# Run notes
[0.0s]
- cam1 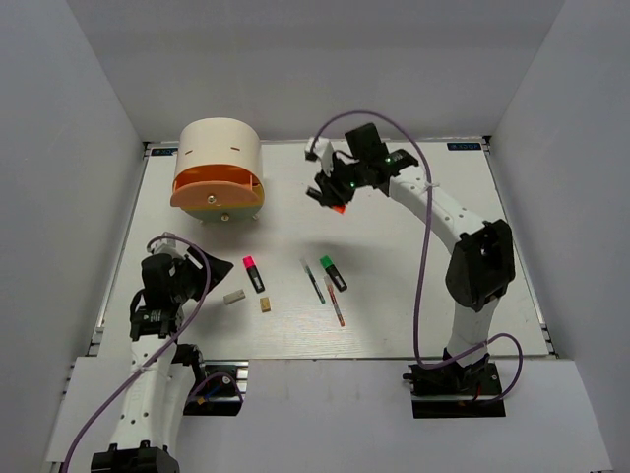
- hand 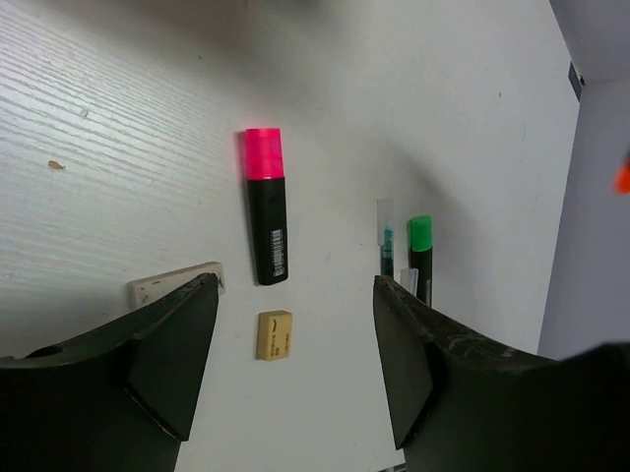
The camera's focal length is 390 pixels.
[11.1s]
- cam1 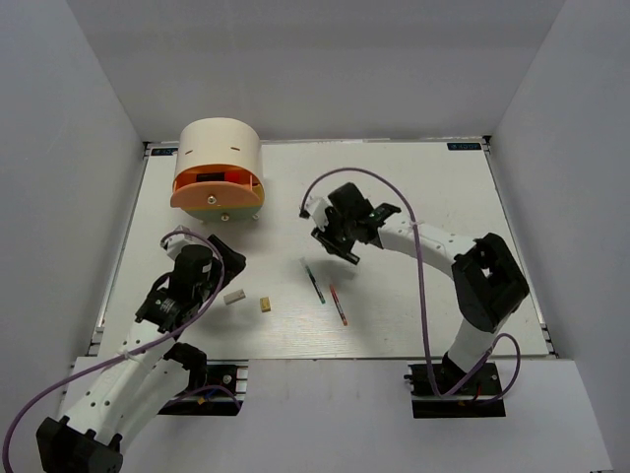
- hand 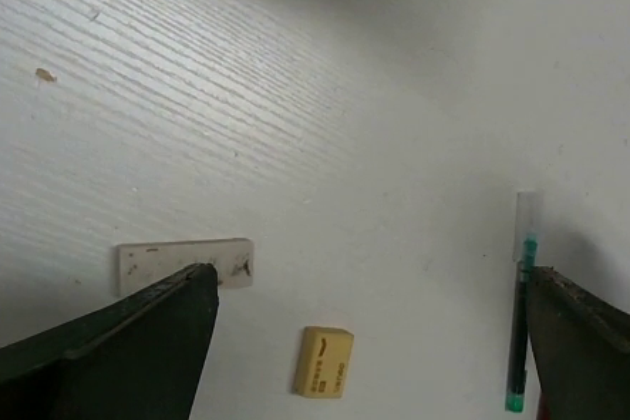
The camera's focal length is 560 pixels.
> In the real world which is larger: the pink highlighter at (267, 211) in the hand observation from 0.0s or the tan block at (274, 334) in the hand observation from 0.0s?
the pink highlighter
